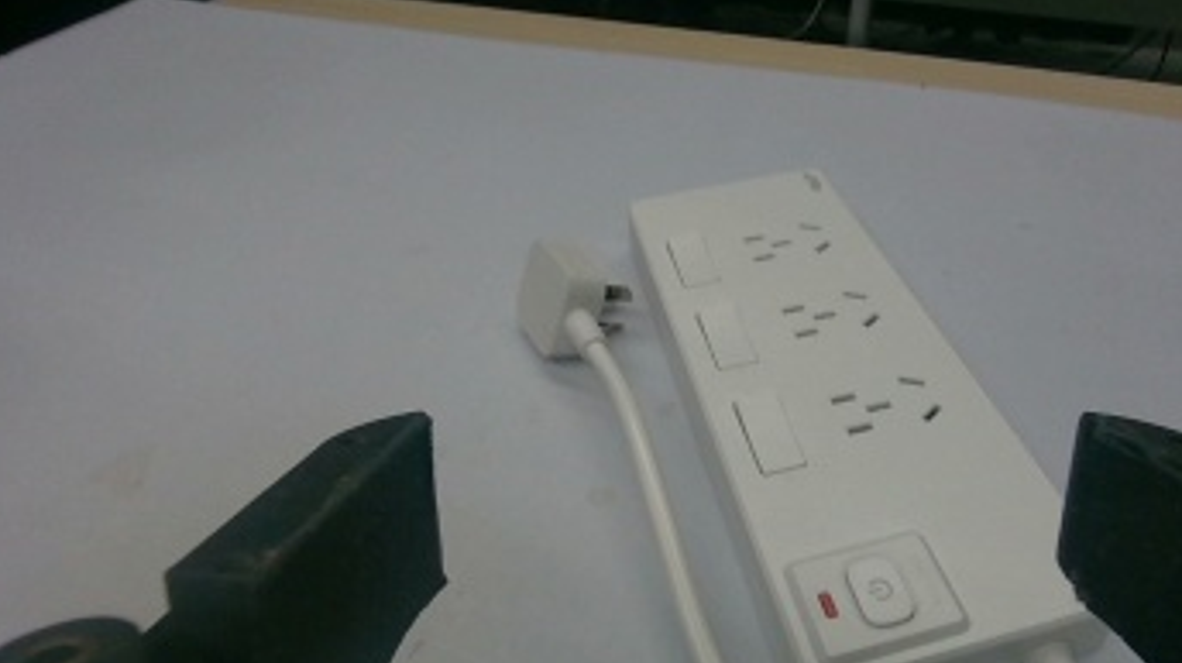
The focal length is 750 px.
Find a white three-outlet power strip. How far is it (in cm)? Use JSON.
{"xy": [891, 496], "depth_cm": 20.7}
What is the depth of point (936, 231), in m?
0.331
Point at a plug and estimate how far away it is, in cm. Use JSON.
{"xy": [565, 286], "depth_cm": 26.1}
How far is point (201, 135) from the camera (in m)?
0.420
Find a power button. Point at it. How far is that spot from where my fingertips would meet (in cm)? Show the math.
Where the fingertips would meet: at (738, 444), depth ~ 11.2 cm
Power button: at (874, 578), depth ~ 18.8 cm
Forward = object depth - fingertip depth = 18.8 - 11.2 = 7.6 cm
Right of the fingertips ~ 4.0 cm
Down from the fingertips ~ 3.8 cm
Distance = sqrt(forward**2 + right**2 + down**2) = sqrt(7.6**2 + 4.0**2 + 3.8**2) = 9.4 cm
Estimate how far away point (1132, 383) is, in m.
0.266
